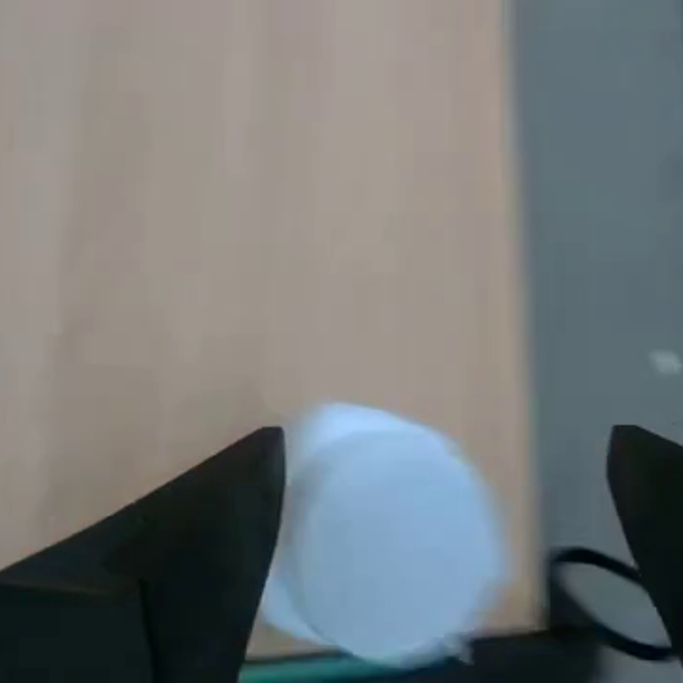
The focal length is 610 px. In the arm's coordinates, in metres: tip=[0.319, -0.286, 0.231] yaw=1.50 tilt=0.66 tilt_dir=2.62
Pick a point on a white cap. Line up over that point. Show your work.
White cap: pixel (384, 532)
Where the gripper would land: (431, 450)
Offset right in the picture ~ -0.010 m
Offset up in the picture ~ -0.015 m
Picture right, in the arm's axes = (cos(yaw), sin(yaw)) = (cos(1.50), sin(1.50)) = (0.071, 0.997)
Picture up, in the arm's axes = (-sin(yaw), cos(yaw)) = (-0.997, 0.071)
Move = offset right * picture right + offset up * picture up = -0.010 * (0.071, 0.997) + (-0.015) * (-0.997, 0.071) = (0.014, -0.011) m
New position = tip + move = (0.319, -0.286) + (0.014, -0.011) = (0.333, -0.297) m
Length of the move = sqrt(0.014**2 + (-0.011)**2) = 0.018 m
Already lined up (within 0.02 m)? 0.018 < 0.02, so yes
